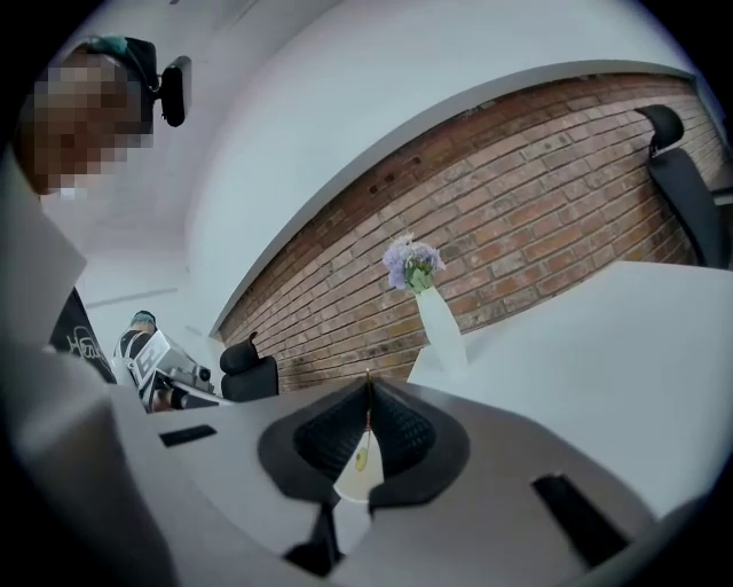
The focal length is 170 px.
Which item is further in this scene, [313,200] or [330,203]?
[330,203]

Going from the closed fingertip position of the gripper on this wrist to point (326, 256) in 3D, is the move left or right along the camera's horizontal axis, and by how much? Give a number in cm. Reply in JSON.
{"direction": "left", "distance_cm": 18.3}

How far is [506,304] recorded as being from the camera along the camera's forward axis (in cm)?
48.1

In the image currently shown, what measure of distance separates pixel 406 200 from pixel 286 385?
1.406 metres

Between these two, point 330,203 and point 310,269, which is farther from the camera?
point 310,269

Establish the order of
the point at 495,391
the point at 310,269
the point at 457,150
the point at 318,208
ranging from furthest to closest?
the point at 310,269, the point at 318,208, the point at 457,150, the point at 495,391

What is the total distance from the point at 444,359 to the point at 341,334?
1.756 feet

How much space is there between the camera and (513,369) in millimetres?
277

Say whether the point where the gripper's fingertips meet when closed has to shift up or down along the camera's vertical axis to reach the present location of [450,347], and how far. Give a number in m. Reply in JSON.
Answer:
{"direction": "down", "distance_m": 0.072}

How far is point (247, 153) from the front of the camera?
76.4 cm

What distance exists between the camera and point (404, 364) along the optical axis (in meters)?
0.688

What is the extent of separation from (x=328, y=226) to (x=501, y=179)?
703 millimetres

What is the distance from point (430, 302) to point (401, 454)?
0.337 meters

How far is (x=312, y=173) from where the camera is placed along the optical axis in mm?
574

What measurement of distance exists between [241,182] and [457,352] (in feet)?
4.495

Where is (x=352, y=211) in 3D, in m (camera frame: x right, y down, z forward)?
(-0.065, -0.347, 0.685)

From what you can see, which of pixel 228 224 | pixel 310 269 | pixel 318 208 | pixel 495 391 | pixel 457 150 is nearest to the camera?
pixel 495 391

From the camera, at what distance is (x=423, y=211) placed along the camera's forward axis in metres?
0.560

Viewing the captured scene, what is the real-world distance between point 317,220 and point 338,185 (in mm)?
229

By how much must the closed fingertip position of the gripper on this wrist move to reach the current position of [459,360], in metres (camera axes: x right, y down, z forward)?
(0.224, 0.104, 0.260)

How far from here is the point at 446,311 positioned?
367 mm

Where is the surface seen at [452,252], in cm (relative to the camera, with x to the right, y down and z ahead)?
(28.6, -13.9, 53.9)

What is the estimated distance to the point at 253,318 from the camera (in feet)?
3.973

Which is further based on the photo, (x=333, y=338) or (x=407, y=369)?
(x=333, y=338)

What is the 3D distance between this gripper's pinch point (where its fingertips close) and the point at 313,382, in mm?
1073

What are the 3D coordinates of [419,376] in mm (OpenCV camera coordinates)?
(145, 231, 448)

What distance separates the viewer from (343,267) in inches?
29.70
